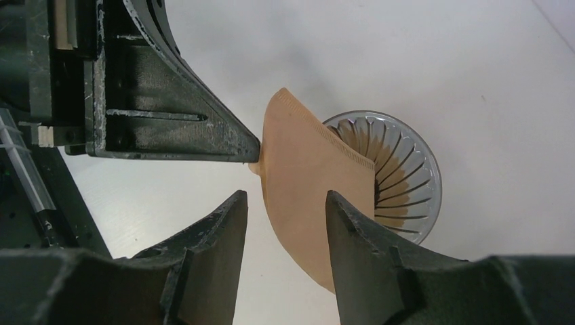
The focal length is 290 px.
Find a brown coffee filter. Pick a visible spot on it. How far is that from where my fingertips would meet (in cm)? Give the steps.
Where the fingertips would meet: at (286, 195), depth ≈ 14.9 cm
Brown coffee filter: at (310, 165), depth ≈ 19.7 cm
Ahead = object depth - fingertip depth = 19.7 - 14.9 = 4.8 cm
Right of the fingertips ≈ 1.5 cm
Down from the fingertips ≈ -1.5 cm
Straight-line distance = √(ahead² + right² + down²) = √(4.8² + 1.5² + (-1.5)²) = 5.2 cm
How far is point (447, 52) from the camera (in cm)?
42.4
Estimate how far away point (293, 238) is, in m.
0.196
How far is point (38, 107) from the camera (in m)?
0.133
